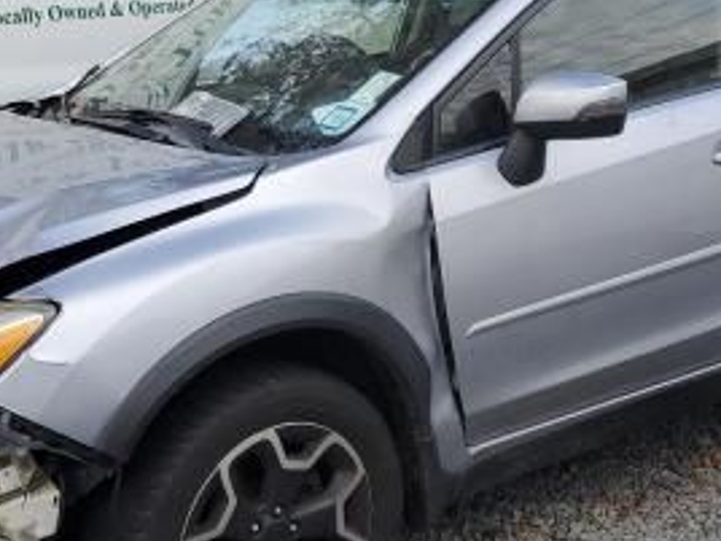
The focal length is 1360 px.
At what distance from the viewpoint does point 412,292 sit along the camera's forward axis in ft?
10.2

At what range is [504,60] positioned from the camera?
3320 millimetres

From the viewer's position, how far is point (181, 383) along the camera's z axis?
2.74 m

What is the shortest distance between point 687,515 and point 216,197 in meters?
1.74

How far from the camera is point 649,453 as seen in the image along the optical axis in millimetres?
4231

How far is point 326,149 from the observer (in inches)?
123

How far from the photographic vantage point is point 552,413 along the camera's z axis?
3.42 m

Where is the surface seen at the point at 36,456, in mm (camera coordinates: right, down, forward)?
(-644, 369, 2716)

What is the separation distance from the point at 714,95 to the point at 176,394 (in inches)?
68.5

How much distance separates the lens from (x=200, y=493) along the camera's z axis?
281cm

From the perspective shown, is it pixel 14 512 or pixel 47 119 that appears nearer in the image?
pixel 14 512

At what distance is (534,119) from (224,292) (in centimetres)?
82

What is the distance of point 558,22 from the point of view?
11.2 ft

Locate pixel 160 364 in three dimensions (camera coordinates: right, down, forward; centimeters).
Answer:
(-40, 19, 271)

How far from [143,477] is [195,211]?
1.88 ft

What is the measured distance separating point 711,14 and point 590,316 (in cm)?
96

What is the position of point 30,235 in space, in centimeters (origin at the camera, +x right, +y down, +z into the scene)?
(-67, -7, 279)

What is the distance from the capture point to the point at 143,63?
159 inches

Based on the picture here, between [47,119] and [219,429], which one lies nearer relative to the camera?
[219,429]

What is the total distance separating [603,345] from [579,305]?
6.1 inches

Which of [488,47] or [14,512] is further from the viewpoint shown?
[488,47]
